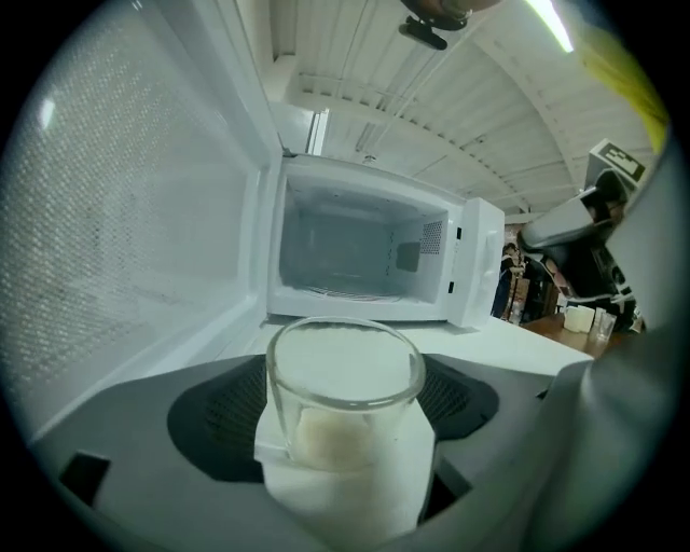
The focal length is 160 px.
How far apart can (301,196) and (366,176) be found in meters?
0.14

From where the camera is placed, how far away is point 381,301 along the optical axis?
0.27 meters

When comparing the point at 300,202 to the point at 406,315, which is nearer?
the point at 406,315

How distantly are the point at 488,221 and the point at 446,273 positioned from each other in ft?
0.42

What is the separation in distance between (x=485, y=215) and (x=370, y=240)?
1.036 feet

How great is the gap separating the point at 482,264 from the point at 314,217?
0.42 m

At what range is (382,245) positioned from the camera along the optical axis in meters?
0.50

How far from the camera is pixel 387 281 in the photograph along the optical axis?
1.578 feet

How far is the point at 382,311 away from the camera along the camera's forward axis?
0.26 meters

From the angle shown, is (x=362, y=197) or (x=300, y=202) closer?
(x=362, y=197)

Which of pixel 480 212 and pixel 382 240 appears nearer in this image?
pixel 480 212

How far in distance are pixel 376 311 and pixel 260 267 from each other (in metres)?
0.18

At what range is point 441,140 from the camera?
6.160 feet

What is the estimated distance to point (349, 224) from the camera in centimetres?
47.5

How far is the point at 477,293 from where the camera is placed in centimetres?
25.4

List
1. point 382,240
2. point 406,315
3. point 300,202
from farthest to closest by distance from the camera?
1. point 382,240
2. point 300,202
3. point 406,315

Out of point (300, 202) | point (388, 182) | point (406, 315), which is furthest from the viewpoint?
point (300, 202)

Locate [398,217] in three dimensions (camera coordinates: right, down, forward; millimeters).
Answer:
(128, -144, 376)

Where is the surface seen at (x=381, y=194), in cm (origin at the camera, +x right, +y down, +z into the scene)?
(5.7, -13.1, 24.4)

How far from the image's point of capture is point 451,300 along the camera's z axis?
28.2 centimetres

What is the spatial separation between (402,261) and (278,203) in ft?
1.06

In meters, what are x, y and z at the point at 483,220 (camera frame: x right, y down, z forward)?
(0.248, -0.100, 0.234)

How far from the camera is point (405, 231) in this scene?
1.324 ft
